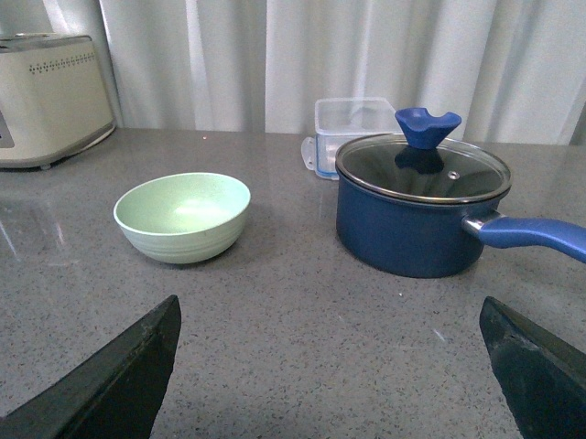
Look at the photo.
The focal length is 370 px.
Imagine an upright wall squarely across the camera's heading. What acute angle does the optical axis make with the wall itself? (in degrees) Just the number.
60

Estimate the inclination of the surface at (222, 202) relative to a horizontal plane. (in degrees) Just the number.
69

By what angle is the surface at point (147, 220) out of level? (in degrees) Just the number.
62

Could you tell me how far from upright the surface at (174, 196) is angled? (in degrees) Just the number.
14

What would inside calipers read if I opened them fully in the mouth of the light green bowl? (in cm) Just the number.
12

